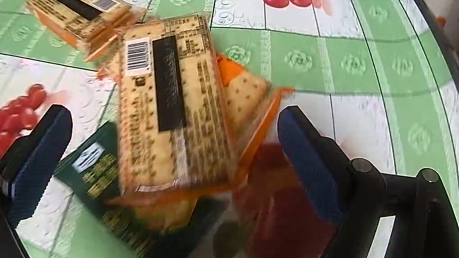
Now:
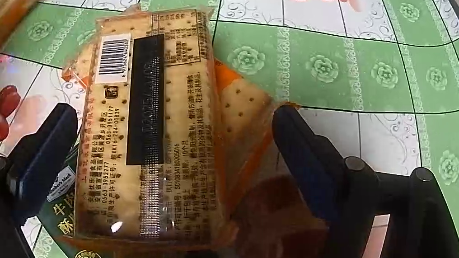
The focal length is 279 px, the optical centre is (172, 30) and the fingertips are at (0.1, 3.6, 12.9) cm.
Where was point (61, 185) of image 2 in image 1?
[90, 158]
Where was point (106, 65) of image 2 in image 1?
[133, 62]
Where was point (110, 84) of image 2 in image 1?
[137, 76]
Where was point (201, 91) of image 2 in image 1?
[208, 73]
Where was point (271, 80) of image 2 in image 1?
[257, 70]
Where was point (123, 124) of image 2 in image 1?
[152, 104]
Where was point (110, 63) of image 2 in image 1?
[135, 61]
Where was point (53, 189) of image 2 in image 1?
[80, 163]
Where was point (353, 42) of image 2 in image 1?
[325, 40]
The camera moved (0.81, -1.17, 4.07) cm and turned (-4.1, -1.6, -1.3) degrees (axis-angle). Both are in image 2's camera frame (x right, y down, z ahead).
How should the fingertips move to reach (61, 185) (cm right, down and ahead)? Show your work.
Match in image 1: (90, 158)
Lens distortion: too large to triangulate
Depth ≈ 11.2 cm
Right of the camera ≈ -5.4 cm
Down from the camera ≈ 7.5 cm
From the fingertips = (right, down, depth) - fingertips = (-5.4, 7.5, 11.2) - (0.1, 3.6, 12.9) = (-5.5, 3.9, -1.7) cm
Would the fingertips close on that exact spot? no
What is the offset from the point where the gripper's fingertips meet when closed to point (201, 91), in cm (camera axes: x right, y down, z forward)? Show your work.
Match in image 1: (208, 73)
Lens distortion: small
Corrected for the turn = (208, 73) rotated by (4.1, 1.6, 1.3) degrees = (215, 54)
Disparity in y = 54 - 91 = -37 px
Pixels from centre = 54 - 30 = 24 px
Depth = (focal length * move down - pixels from centre * move ahead) / disparity = (279 * (-1.17) - 24 * 4.07) / (-37) = (-326.43 - 97.68) / (-37) = -424.11 / (-37) = 11.5 cm
Right of the camera = (x - centre x) * depth / focal length = (201 - 172) * 11.5 / 279 = 1.2 cm
Down from the camera = (y - centre y) * depth / focal length = (91 - 30) * 11.5 / 279 = 2.5 cm
From the fingertips = (right, down, depth) - fingertips = (1.2, 2.5, 11.5) - (0.1, 3.6, 12.9) = (1.1, -1.1, -1.4) cm
Would the fingertips close on that exact spot? maybe
